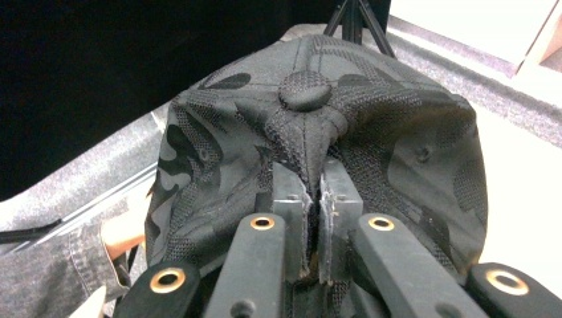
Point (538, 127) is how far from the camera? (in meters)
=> 1.157 m.
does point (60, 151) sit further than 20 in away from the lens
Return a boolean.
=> True
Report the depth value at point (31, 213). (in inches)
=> 55.0 in.
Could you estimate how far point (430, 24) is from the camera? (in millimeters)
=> 1471 mm.
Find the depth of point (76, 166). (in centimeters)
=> 154.6 cm.
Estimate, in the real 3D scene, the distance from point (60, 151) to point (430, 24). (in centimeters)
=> 189.0 cm.
